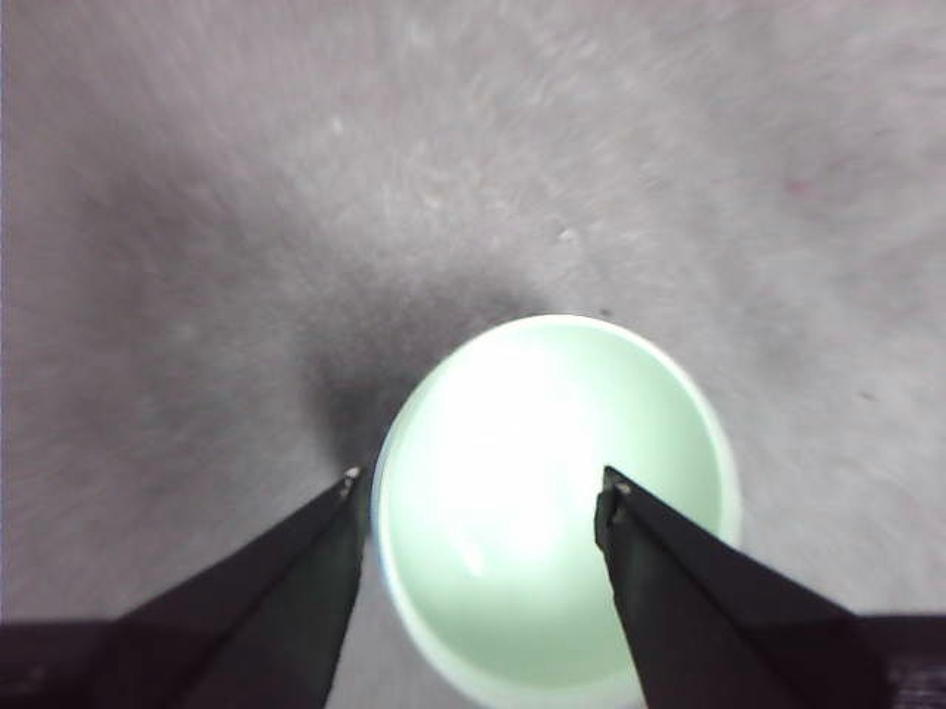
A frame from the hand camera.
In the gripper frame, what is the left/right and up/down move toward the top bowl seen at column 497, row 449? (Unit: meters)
right: 0.006 meters and down: 0.073 meters

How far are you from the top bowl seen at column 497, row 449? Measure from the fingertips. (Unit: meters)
about 0.169 meters

